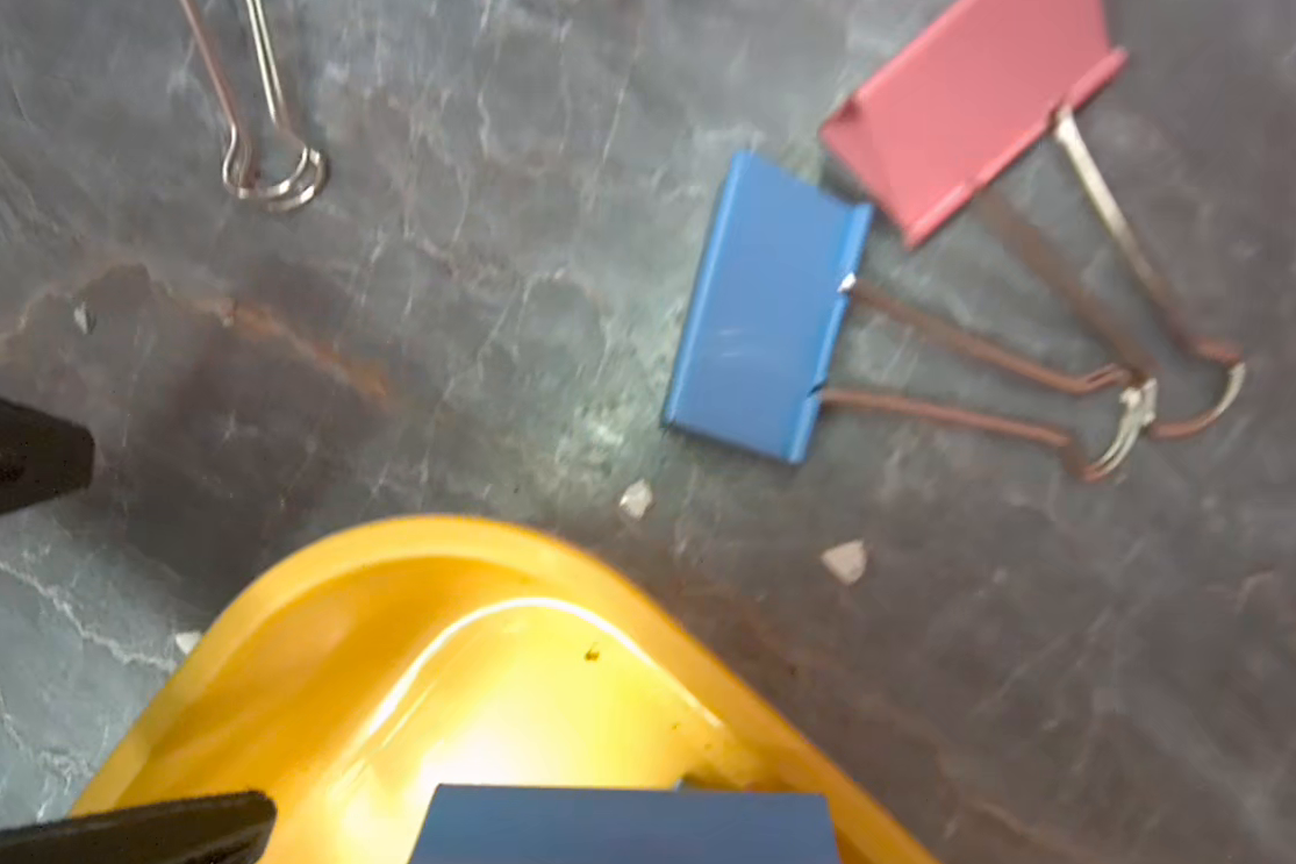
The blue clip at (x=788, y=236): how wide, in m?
roughly 0.031 metres
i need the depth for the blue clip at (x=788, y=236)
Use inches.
roughly 6.1 inches
